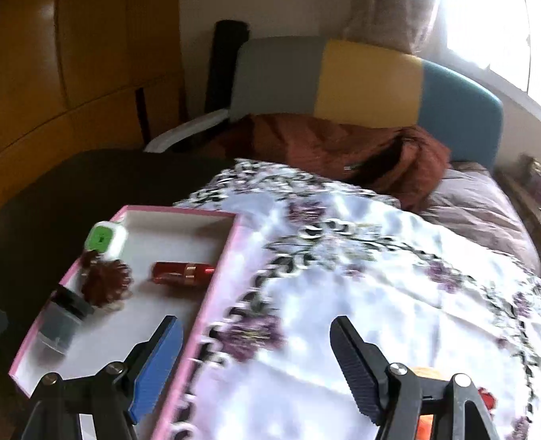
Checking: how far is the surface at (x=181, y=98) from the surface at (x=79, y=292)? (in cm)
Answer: 139.6 centimeters
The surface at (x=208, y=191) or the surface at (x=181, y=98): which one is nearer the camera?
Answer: the surface at (x=208, y=191)
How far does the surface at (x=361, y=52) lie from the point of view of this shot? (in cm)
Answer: 70.8 centimeters
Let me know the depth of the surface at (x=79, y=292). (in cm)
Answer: 22.7 centimeters
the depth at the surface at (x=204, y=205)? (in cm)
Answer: 37.5 centimeters
